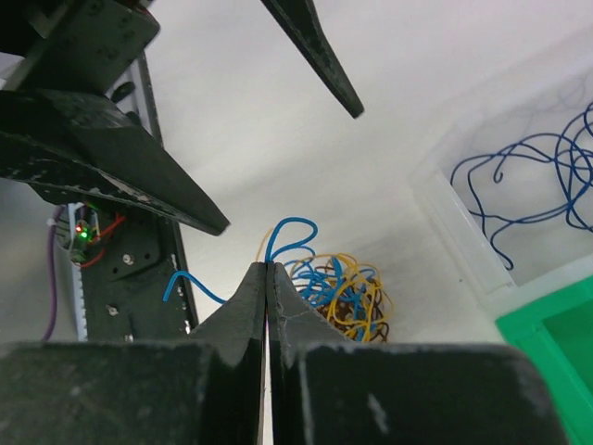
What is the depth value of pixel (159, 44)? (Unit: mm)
around 500mm
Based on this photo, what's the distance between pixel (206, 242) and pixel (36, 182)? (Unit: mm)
around 271mm
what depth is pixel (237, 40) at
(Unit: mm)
around 461mm
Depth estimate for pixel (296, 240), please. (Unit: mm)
around 364mm
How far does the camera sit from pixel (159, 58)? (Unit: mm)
around 492mm
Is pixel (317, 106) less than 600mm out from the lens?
yes
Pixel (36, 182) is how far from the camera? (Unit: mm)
around 123mm
